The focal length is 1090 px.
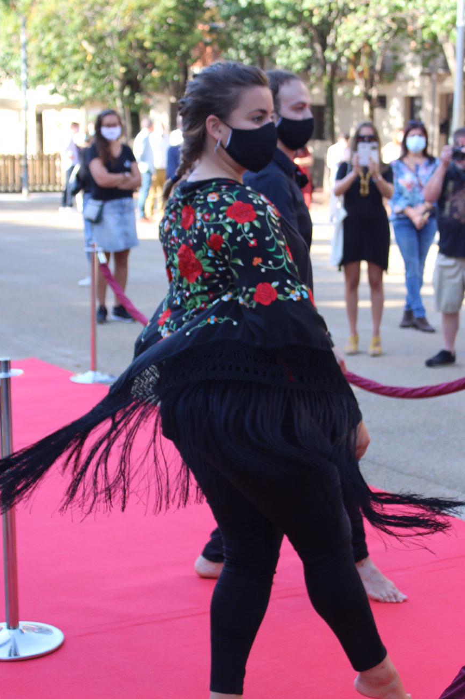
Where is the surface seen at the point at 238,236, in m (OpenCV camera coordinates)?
(0.01, -0.27, 2.65)

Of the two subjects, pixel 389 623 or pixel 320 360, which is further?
pixel 389 623

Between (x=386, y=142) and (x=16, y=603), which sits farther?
(x=386, y=142)

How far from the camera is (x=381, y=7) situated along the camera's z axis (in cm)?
2821

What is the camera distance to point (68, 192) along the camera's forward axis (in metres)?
22.3

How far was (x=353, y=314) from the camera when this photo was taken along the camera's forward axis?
28.8 ft

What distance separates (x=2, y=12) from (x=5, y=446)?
130ft

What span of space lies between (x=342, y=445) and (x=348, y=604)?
0.43 meters

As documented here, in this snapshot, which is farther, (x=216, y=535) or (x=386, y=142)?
(x=386, y=142)

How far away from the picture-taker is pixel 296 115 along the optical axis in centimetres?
433

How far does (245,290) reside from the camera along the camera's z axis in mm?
2657

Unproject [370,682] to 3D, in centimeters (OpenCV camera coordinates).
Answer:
(38, 92, 302)

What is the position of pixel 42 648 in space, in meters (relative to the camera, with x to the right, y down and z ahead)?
(-0.62, 0.98, 3.59)

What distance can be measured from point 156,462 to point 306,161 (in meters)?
15.5

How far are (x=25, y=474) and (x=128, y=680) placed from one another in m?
0.82

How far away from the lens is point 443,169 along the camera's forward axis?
8.18m

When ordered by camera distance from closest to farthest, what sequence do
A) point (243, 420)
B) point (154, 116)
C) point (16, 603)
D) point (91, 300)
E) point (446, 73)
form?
point (243, 420), point (16, 603), point (91, 300), point (446, 73), point (154, 116)

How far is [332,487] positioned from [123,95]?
111ft

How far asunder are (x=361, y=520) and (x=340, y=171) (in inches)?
215

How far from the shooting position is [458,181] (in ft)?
27.0

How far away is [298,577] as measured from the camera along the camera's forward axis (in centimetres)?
427

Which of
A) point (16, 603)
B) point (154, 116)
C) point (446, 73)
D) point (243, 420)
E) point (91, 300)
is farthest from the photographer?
point (154, 116)

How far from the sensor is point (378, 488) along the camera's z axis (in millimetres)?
5389
